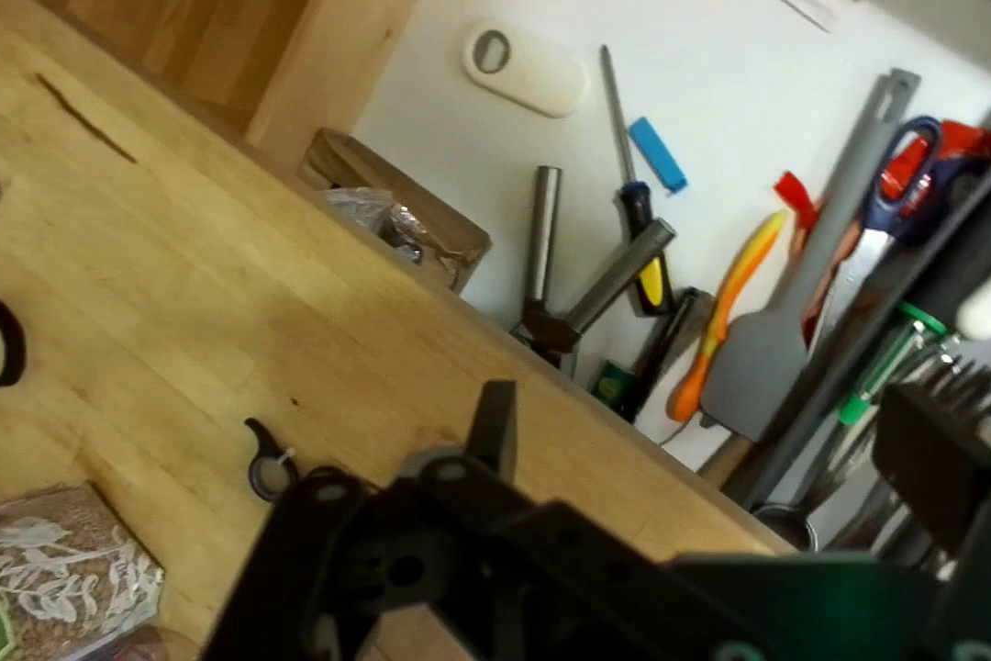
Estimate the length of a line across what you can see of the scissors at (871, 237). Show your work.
True size ≈ 16.0 cm
Opposite edges: (818, 344), (932, 117)
Apparent size = √((932 - 818)² + (344 - 117)²) = 254 px
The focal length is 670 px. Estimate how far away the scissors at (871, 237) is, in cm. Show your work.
Depth = focal length × true size / apparent size = 670 × 16.0 / 254 = 42.2 cm
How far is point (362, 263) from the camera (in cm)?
34.4
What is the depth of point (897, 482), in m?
0.149
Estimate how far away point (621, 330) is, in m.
0.505
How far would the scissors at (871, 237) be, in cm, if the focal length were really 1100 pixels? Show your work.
Depth = focal length × true size / apparent size = 1100 × 16.0 / 254 = 69.3 cm
